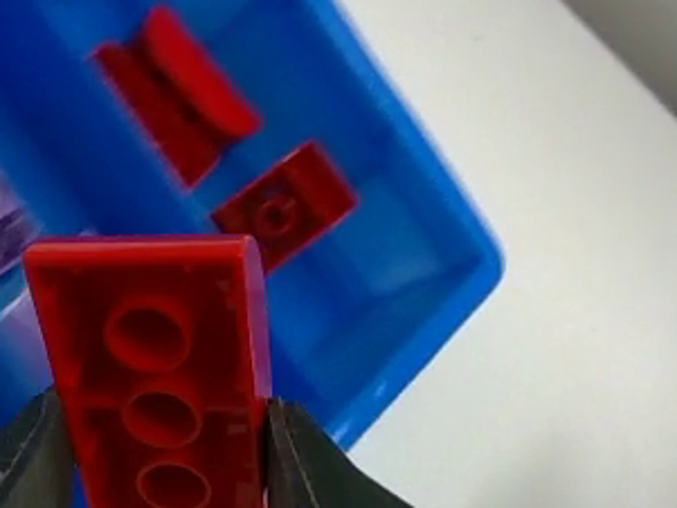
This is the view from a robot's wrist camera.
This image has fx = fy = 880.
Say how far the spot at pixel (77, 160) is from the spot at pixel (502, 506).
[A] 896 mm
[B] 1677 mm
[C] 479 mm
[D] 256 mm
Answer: D
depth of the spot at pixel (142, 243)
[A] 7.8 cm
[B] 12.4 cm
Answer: B
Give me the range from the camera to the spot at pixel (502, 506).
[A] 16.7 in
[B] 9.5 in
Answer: A
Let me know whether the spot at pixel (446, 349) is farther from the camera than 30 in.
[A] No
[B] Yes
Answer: A
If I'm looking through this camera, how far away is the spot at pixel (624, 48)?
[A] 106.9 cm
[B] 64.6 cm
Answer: B
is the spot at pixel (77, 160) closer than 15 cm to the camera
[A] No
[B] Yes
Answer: A
